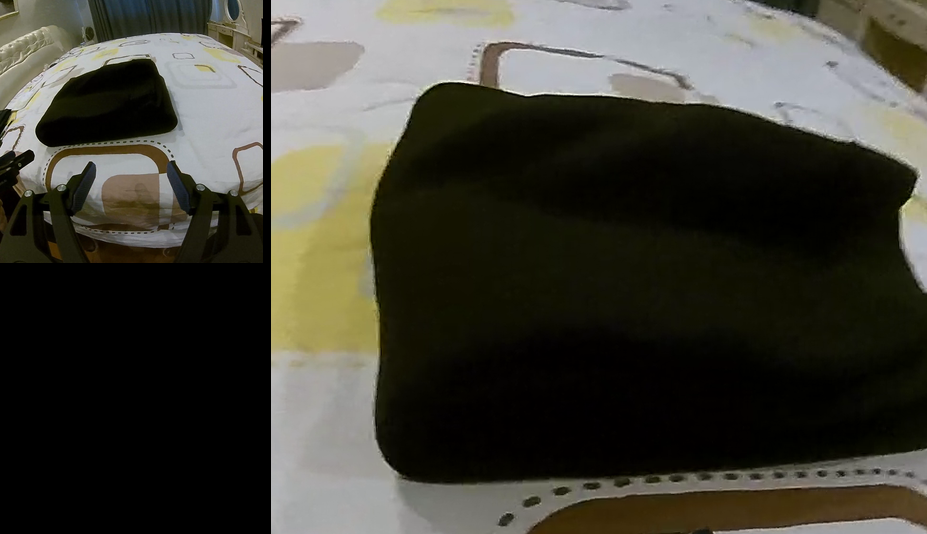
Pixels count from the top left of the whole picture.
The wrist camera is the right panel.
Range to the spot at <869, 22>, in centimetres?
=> Roughly 252.7 centimetres.
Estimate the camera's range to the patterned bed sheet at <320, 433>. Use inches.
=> Roughly 7.6 inches.
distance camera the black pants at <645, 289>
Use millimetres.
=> Roughly 211 millimetres.
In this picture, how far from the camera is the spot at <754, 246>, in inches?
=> Roughly 10.7 inches.
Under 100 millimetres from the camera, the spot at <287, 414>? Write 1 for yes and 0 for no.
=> 0
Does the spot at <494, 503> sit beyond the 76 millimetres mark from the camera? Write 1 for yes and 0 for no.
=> 1
